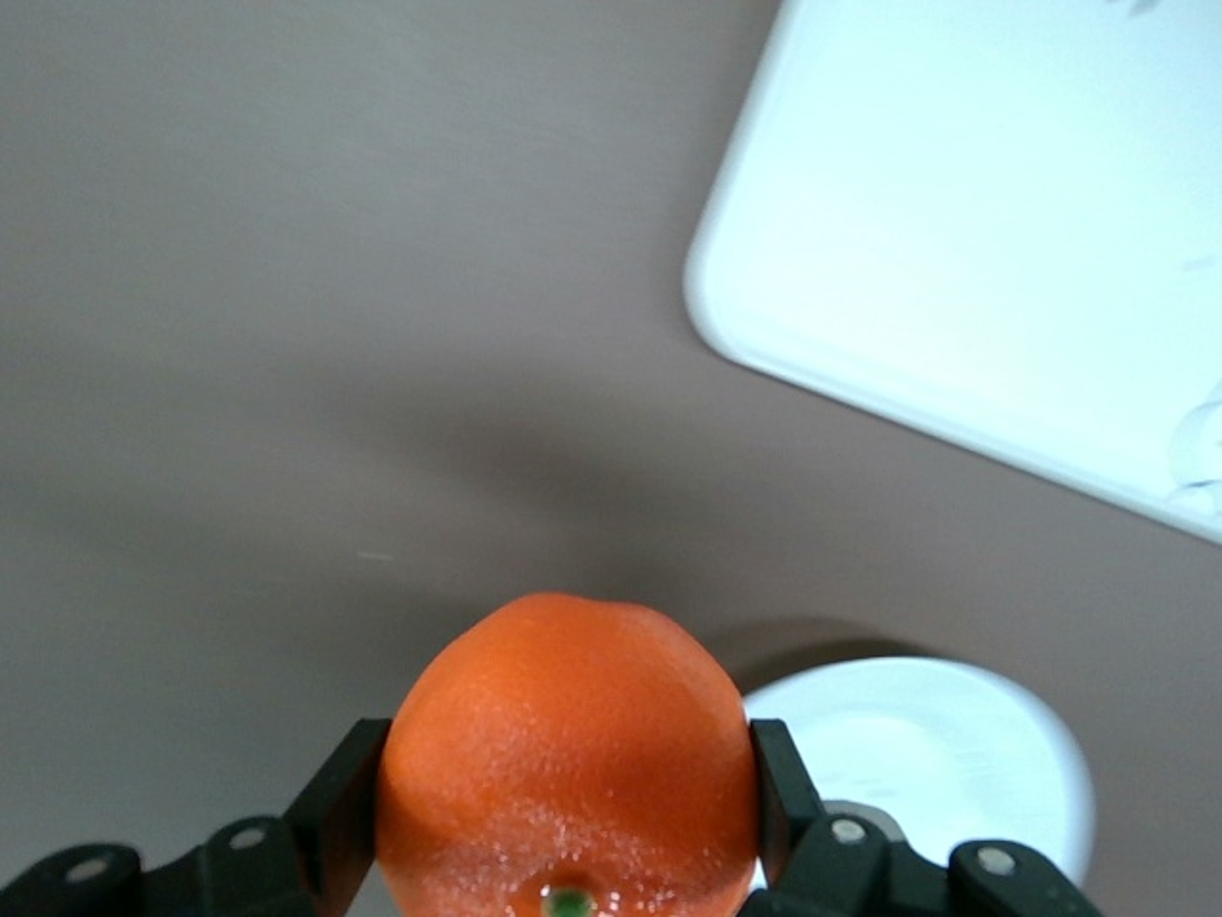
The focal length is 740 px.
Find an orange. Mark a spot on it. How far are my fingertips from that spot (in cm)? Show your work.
Where the fingertips would meet: at (570, 746), depth ≈ 16.4 cm
Orange: at (566, 774), depth ≈ 11.8 cm
Forward = object depth - fingertip depth = 11.8 - 16.4 = -4.6 cm
Right of the fingertips ≈ 0.2 cm
Down from the fingertips ≈ -1.3 cm
Total distance = √(forward² + right² + down²) = √((-4.6)² + 0.2² + (-1.3)²) = 4.8 cm
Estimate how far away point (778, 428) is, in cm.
31.9
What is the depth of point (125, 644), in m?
0.307
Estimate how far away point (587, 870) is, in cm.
11.5
